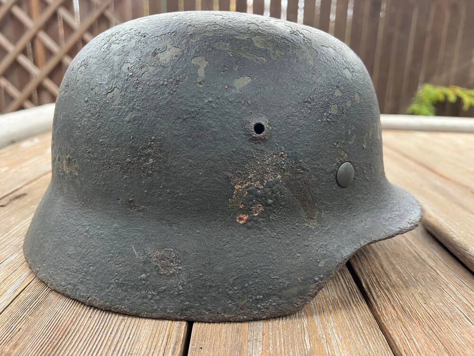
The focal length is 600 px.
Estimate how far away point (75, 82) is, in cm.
45.5
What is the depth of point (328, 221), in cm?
45.1
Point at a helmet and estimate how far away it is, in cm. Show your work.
Position in the image: (212, 168)
Endpoints: (38, 208), (379, 131)
Size in pixels = √((379 − 38)² + (208 − 131)²) = 350 px
Real size ≈ 25.0 cm
Distance = focal length × real size ÷ size in pixels = 600 × 25.0 ÷ 350 = 42.9 cm
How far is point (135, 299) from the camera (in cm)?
41.8
